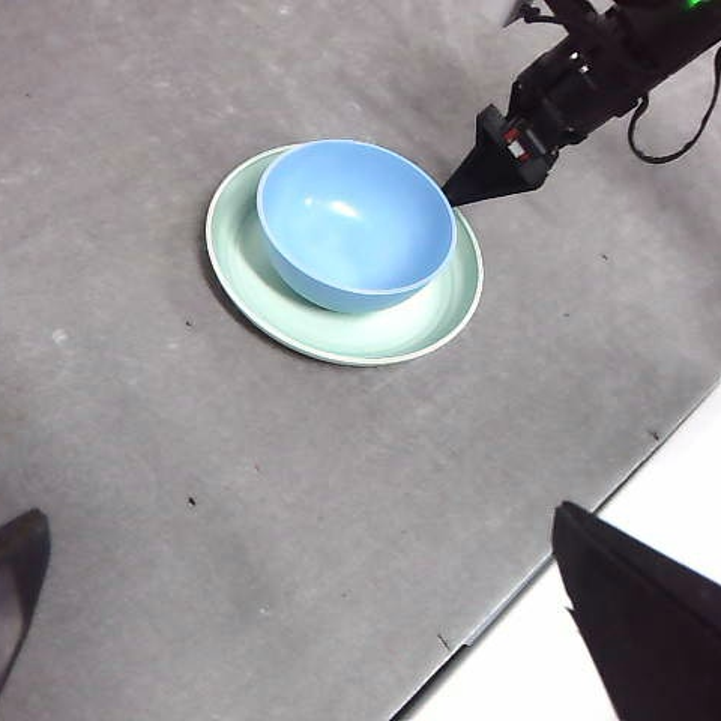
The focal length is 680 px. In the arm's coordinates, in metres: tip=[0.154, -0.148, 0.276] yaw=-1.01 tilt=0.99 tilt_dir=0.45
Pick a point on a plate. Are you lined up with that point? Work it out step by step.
Plate: at (398, 334)
Spot straight below the gripper: below the image
Gap right in the image ≈ 0.106 m
Gap up in the image ≈ 0.242 m
Image right, in the arm's axes = (cos(yaw), sin(yaw)) = (cos(-1.01), sin(-1.01)) = (0.532, -0.847)
Image up, in the arm's axes = (-sin(yaw), cos(yaw)) = (0.847, 0.532)
Move = gap right × image right + gap up × image up = 0.106 × (0.532, -0.847) + 0.242 × (0.847, 0.532) = (0.261, 0.039) m
New position = tip + move = (0.154, -0.148) + (0.261, 0.039) = (0.415, -0.109) m
Length of the move = √(0.261² + 0.039²) = 0.264 m
Lined up (within 0.02 m)? 0.264 ≥ 0.02, so no
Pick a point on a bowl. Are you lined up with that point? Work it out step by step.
Bowl: at (358, 224)
Spot straight below the gripper: below the image
Gap right in the image ≈ 0.078 m
Gap up in the image ≈ 0.333 m
Image right, in the arm's axes = (cos(yaw), sin(yaw)) = (cos(-1.01), sin(-1.01)) = (0.532, -0.847)
Image up, in the arm's axes = (-sin(yaw), cos(yaw)) = (0.847, 0.532)
Move = gap right × image right + gap up × image up = 0.078 × (0.532, -0.847) + 0.333 × (0.847, 0.532) = (0.324, 0.111) m
New position = tip + move = (0.154, -0.148) + (0.324, 0.111) = (0.478, -0.037) m
Length of the move = √(0.324² + 0.111²) = 0.342 m
Lined up (within 0.02 m)? 0.342 ≥ 0.02, so no
